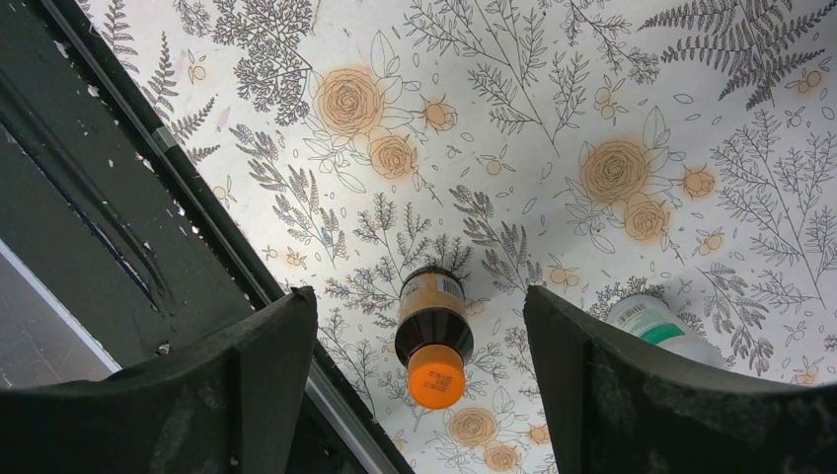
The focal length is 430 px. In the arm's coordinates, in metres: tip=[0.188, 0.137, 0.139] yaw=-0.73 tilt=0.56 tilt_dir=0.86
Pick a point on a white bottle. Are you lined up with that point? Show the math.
White bottle: at (641, 315)
Spot straight below the gripper: (425, 204)
Error right in the picture ≈ 0.141 m
Error up in the picture ≈ -0.071 m
Picture right, in the arm's axes = (cos(yaw), sin(yaw)) = (cos(-0.73), sin(-0.73)) = (0.745, -0.667)
Picture up, in the arm's axes = (-sin(yaw), cos(yaw)) = (0.667, 0.745)
Move = error right · picture right + error up · picture up = 0.141 · (0.745, -0.667) + (-0.071) · (0.667, 0.745) = (0.058, -0.147) m
New position = tip + move = (0.188, 0.137) + (0.058, -0.147) = (0.246, -0.010) m
Length of the move = √(0.058² + (-0.147)²) = 0.158 m
Lined up (within 0.02 m)? 0.158 ≥ 0.02, so no
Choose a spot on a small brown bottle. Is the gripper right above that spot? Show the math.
Small brown bottle: at (434, 336)
Spot straight below the gripper: (425, 204)
Error right in the picture ≈ 0.006 m
Error up in the picture ≈ -0.053 m
Picture right, in the arm's axes = (cos(yaw), sin(yaw)) = (cos(-0.73), sin(-0.73)) = (0.745, -0.667)
Picture up, in the arm's axes = (-sin(yaw), cos(yaw)) = (0.667, 0.745)
Move = error right · picture right + error up · picture up = 0.006 · (0.745, -0.667) + (-0.053) · (0.667, 0.745) = (-0.031, -0.043) m
New position = tip + move = (0.188, 0.137) + (-0.031, -0.043) = (0.157, 0.094) m
Length of the move = √((-0.031)² + (-0.043)²) = 0.053 m
Lined up (within 0.02 m)? 0.053 ≥ 0.02, so no
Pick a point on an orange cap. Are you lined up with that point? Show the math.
Orange cap: at (434, 365)
Spot straight below the gripper: (425, 204)
Error right in the picture ≈ 0.005 m
Error up in the picture ≈ -0.057 m
Picture right, in the arm's axes = (cos(yaw), sin(yaw)) = (cos(-0.73), sin(-0.73)) = (0.745, -0.667)
Picture up, in the arm's axes = (-sin(yaw), cos(yaw)) = (0.667, 0.745)
Move = error right · picture right + error up · picture up = 0.005 · (0.745, -0.667) + (-0.057) · (0.667, 0.745) = (-0.034, -0.046) m
New position = tip + move = (0.188, 0.137) + (-0.034, -0.046) = (0.154, 0.091) m
Length of the move = √((-0.034)² + (-0.046)²) = 0.057 m
Lined up (within 0.02 m)? 0.057 ≥ 0.02, so no
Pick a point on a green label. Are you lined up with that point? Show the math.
Green label: at (666, 331)
Spot straight below the gripper: (425, 204)
Error right in the picture ≈ 0.144 m
Error up in the picture ≈ -0.068 m
Picture right, in the arm's axes = (cos(yaw), sin(yaw)) = (cos(-0.73), sin(-0.73)) = (0.745, -0.667)
Picture up, in the arm's axes = (-sin(yaw), cos(yaw)) = (0.667, 0.745)
Move = error right · picture right + error up · picture up = 0.144 · (0.745, -0.667) + (-0.068) · (0.667, 0.745) = (0.062, -0.147) m
New position = tip + move = (0.188, 0.137) + (0.062, -0.147) = (0.250, -0.010) m
Length of the move = √(0.062² + (-0.147)²) = 0.160 m
Lined up (within 0.02 m)? 0.160 ≥ 0.02, so no
